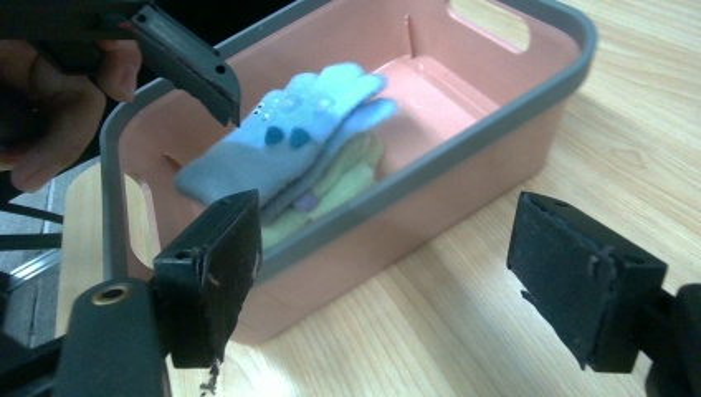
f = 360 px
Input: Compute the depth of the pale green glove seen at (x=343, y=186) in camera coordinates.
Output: Its depth is about 22.6 cm.
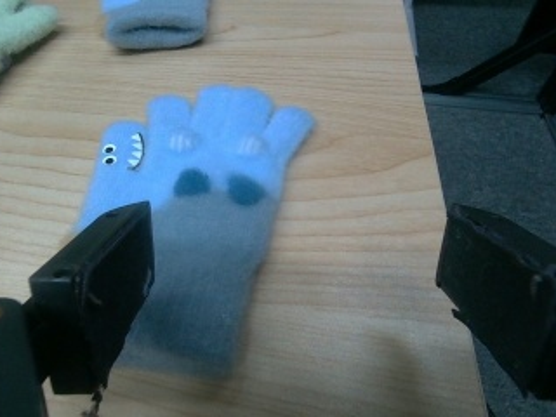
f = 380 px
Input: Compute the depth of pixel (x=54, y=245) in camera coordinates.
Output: Its depth is about 13.4 cm.
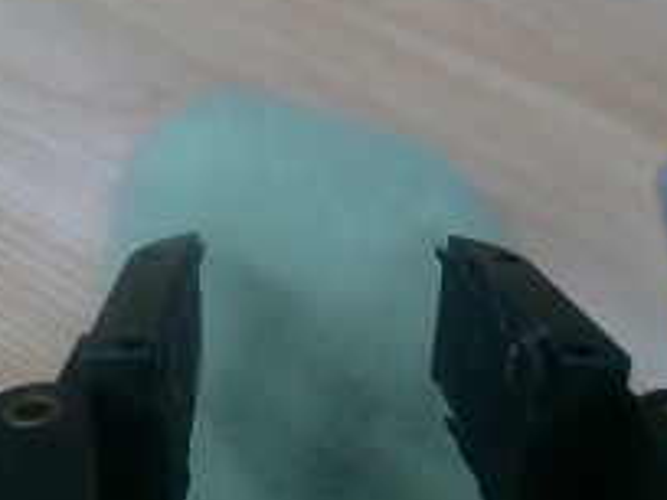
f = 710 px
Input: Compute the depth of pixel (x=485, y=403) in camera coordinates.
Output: Its depth is about 8.6 cm.
